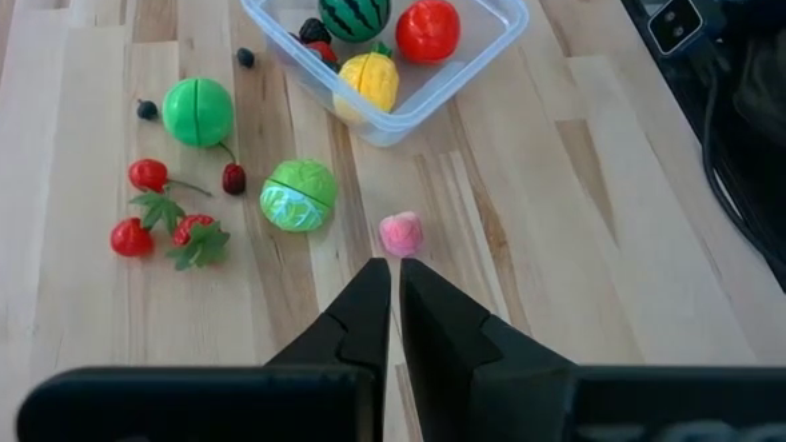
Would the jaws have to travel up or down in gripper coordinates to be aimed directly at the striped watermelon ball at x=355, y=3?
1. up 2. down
1
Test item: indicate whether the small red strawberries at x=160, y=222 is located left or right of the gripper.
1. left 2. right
1
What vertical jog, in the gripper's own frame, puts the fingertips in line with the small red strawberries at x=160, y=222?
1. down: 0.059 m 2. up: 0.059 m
1
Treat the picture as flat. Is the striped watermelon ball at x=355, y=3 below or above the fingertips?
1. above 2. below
1
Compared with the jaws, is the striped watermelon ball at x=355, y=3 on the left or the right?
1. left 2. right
1
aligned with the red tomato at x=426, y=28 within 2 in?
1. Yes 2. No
2
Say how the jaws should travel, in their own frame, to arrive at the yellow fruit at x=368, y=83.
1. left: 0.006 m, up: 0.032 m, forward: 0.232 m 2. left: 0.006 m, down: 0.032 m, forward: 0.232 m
1
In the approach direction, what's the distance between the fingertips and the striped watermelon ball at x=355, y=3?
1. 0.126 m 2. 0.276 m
2
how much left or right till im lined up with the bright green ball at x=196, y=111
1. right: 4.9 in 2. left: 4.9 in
2
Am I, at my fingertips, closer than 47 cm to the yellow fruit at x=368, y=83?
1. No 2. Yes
2
